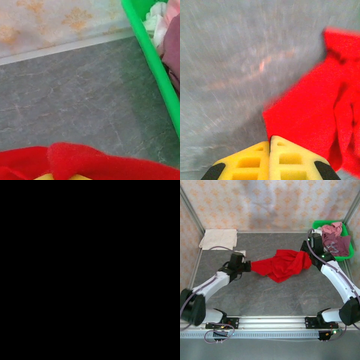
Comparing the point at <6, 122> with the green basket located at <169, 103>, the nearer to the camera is the green basket located at <169, 103>.
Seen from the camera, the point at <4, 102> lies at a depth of 17.4 in.
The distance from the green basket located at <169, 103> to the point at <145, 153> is 3.9 in.
